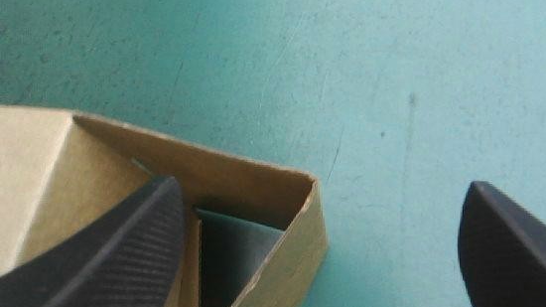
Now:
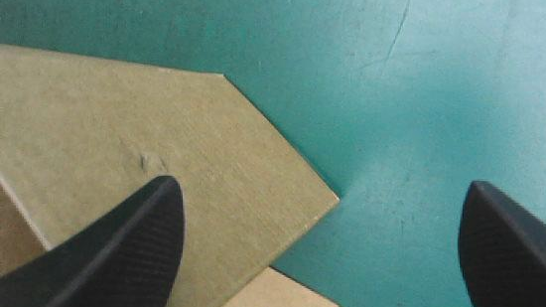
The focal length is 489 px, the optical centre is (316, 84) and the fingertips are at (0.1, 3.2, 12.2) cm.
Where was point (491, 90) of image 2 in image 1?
[402, 203]
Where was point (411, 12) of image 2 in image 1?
[342, 148]
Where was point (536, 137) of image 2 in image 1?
[435, 237]
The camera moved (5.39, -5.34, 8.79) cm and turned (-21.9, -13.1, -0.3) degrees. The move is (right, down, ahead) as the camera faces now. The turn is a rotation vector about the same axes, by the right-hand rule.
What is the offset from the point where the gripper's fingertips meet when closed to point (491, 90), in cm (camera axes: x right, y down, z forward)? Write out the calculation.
In image 1: (402, 203)
Lens distortion: small
Without the rotation = (402, 203) rotated by (21.9, 13.1, 0.3) degrees = (522, 15)
Shift in y = 15 - 90 = -75 px
Pixels from centre = 15 - 84 = -69 px
Depth = (focal length · move down - pixels from centre · move ahead) / shift = (489 · (-5.34) - (-69) · 8.79) / (-75) = (-2611.26 - (-606.51)) / (-75) = -2004.75 / (-75) = 26.7 cm
Right of the camera = (x - centre x) · depth / focal length = (491 - 316) · 26.7 / 489 = 9.6 cm
Down from the camera = (y - centre y) · depth / focal length = (90 - 84) · 26.7 / 489 = 0.3 cm
From the fingertips = (right, down, depth) - fingertips = (9.6, 0.3, 26.7) - (0.1, 3.2, 12.2) = (9.5, -2.9, 14.5) cm
Between the fingers? no
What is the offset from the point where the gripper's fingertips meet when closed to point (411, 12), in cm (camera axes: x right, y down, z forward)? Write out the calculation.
In image 1: (342, 148)
Lens distortion: small
Without the rotation = (342, 148) rotated by (21.9, 13.1, 0.3) degrees = (461, -44)
Shift in y = -44 - 12 = -56 px
Pixels from centre = -44 - 84 = -128 px
Depth = (focal length · move down - pixels from centre · move ahead) / shift = (489 · (-5.34) - (-128) · 8.79) / (-56) = (-2611.26 - (-1125.12)) / (-56) = -1486.14 / (-56) = 26.5 cm
Right of the camera = (x - centre x) · depth / focal length = (411 - 316) · 26.5 / 489 = 5.1 cm
Down from the camera = (y - centre y) · depth / focal length = (12 - 84) · 26.5 / 489 = -3.9 cm
From the fingertips = (right, down, depth) - fingertips = (5.1, -3.9, 26.5) - (0.1, 3.2, 12.2) = (5.0, -7.1, 14.3) cm
Between the fingers? no
